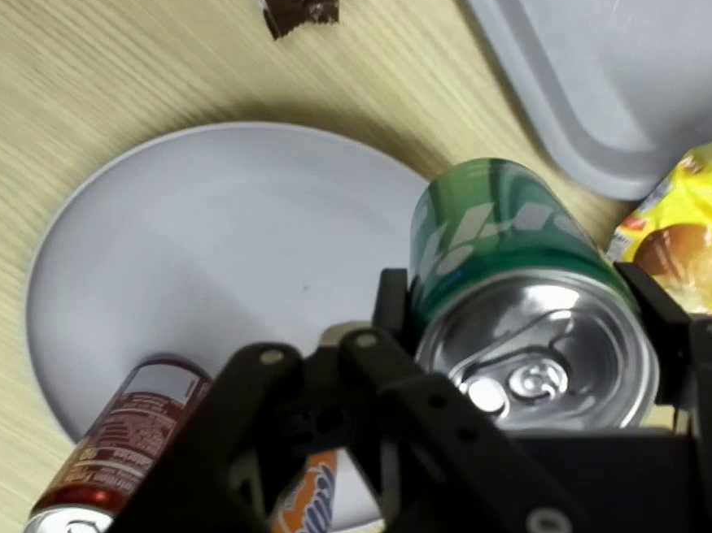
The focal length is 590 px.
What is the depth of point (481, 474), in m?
0.075
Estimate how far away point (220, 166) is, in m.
0.293
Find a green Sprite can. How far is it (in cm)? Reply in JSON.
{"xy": [523, 309], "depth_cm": 13.4}
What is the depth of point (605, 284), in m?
0.132
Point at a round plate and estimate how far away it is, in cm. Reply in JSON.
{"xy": [220, 244], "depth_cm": 31.2}
